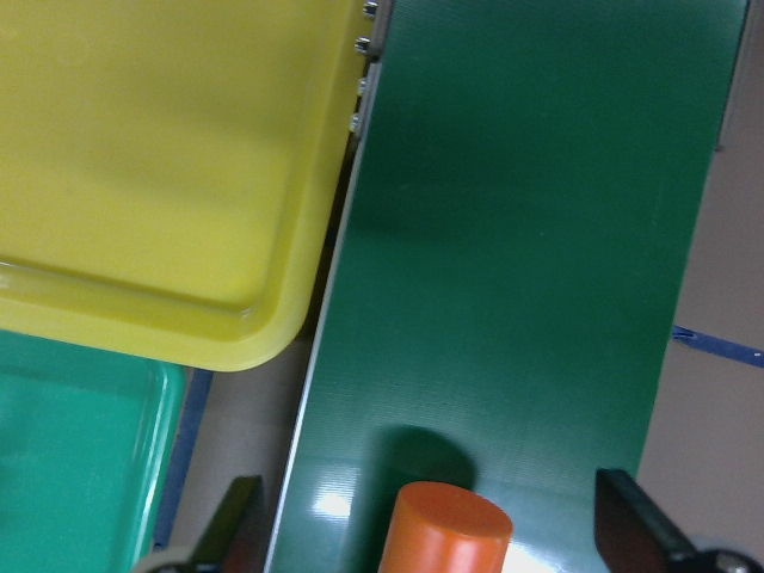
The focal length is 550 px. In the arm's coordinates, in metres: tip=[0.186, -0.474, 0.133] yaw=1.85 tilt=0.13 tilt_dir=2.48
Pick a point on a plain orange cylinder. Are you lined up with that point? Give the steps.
Plain orange cylinder: pixel (447, 530)
Spot straight below the gripper: (396, 427)
Gap right in the picture ≈ 0.014 m
Gap up in the picture ≈ -0.030 m
Picture right, in the arm's axes = (cos(yaw), sin(yaw)) = (cos(1.85), sin(1.85)) = (-0.276, 0.961)
Picture up, in the arm's axes = (-sin(yaw), cos(yaw)) = (-0.961, -0.276)
Move = gap right * picture right + gap up * picture up = 0.014 * (-0.276, 0.961) + (-0.030) * (-0.961, -0.276) = (0.025, 0.022) m
New position = tip + move = (0.186, -0.474) + (0.025, 0.022) = (0.211, -0.452) m
Distance to move = sqrt(0.025^2 + 0.022^2) = 0.033 m
Lined up (within 0.02 m)? 0.033 >= 0.02, so no
